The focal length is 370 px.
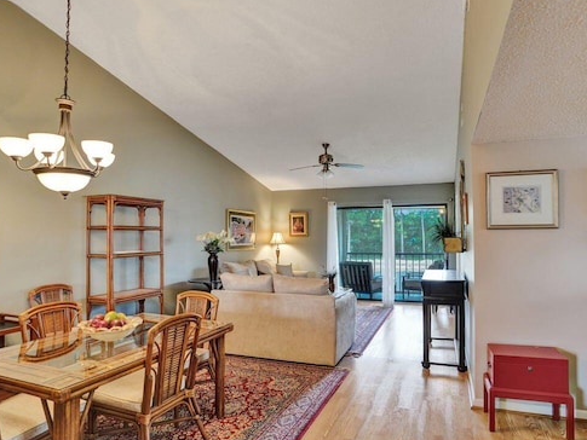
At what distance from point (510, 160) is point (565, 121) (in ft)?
1.58

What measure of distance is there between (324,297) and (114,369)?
2322mm

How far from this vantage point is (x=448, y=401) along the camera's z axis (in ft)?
9.61

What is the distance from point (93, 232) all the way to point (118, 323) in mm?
2542

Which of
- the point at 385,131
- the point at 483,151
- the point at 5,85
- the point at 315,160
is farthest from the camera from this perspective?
the point at 315,160

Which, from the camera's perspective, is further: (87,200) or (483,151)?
(87,200)

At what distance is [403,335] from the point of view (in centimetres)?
503

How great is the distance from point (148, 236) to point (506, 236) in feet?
14.4

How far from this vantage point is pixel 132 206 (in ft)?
15.9

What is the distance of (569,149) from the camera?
2.66m

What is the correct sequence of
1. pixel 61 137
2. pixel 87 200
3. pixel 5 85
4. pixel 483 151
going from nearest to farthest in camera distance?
pixel 61 137
pixel 483 151
pixel 5 85
pixel 87 200

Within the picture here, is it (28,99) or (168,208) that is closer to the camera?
(28,99)

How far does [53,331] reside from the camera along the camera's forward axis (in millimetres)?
2773

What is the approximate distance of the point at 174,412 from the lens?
2756 mm

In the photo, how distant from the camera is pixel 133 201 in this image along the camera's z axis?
15.1 ft

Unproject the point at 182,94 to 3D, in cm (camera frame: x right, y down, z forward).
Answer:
(-143, -162, 488)

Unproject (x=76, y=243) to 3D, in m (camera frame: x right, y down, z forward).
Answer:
(-2.46, 0.27, 4.35)

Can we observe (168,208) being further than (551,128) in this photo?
Yes

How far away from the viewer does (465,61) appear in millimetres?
3391

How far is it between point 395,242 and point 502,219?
16.8ft

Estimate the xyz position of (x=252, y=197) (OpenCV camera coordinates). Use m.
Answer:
(-0.83, -0.46, 7.64)

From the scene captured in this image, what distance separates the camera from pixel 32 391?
1764 millimetres

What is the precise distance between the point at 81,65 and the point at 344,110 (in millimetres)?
3119
